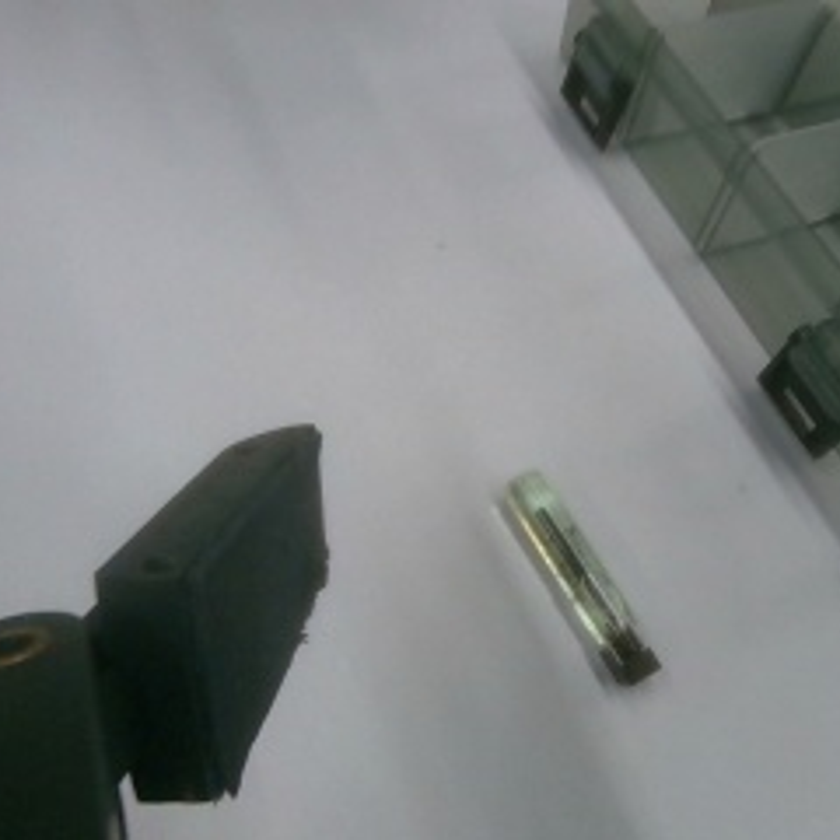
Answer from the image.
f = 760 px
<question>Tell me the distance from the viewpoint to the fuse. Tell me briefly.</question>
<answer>I'd estimate 16.9 centimetres.</answer>
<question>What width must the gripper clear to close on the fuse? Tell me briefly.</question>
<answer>About 1.3 centimetres across.</answer>
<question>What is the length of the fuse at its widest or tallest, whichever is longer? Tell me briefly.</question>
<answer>Somewhere around 5.2 centimetres.</answer>
